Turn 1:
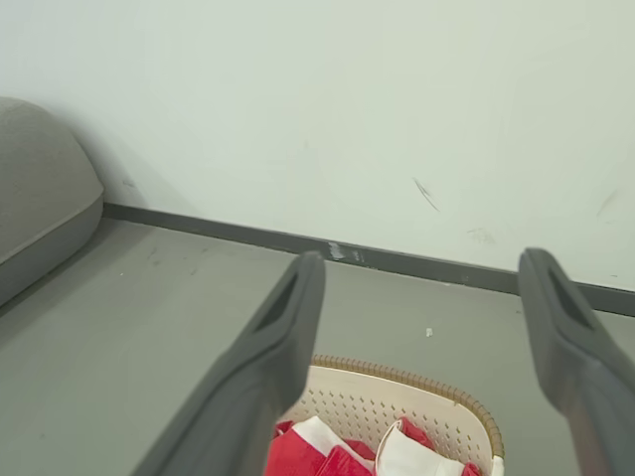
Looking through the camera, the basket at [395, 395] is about four hundred eighty-nine millimetres away.
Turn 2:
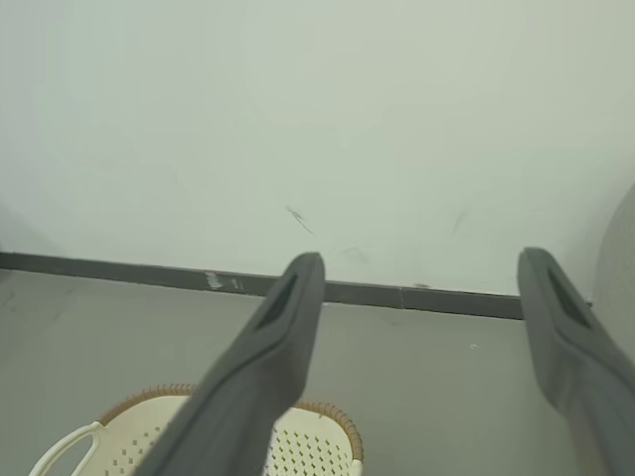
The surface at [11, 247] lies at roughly one thousand sixty-eight millimetres from the camera.
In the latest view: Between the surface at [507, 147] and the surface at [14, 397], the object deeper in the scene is the surface at [14, 397].
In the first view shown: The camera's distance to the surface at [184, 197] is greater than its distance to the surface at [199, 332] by two hundred seven millimetres.
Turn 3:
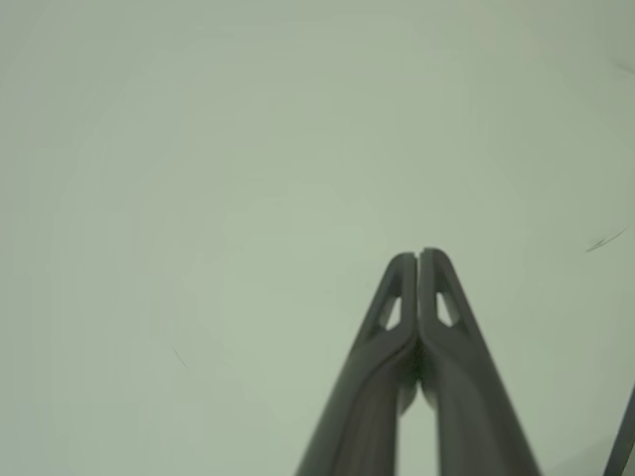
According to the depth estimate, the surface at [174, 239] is six hundred twenty-one millimetres from the camera.
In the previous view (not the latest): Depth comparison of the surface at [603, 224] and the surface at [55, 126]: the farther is the surface at [55, 126].
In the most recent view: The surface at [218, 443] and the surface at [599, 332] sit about six hundred sixty-eight millimetres from each other.
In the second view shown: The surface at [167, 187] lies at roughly eight hundred nine millimetres from the camera.
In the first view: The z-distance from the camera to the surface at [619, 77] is four hundred fifty-eight millimetres.
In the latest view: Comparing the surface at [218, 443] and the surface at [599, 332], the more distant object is the surface at [218, 443].
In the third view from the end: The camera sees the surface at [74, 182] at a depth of one thousand forty-seven millimetres.
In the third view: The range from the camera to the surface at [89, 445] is eight hundred fifty-five millimetres.
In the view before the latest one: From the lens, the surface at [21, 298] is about one thousand fourteen millimetres away.
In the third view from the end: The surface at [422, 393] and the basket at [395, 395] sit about thirty-three millimetres from each other.
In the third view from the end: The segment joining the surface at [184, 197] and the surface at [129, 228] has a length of two hundred twenty-six millimetres.
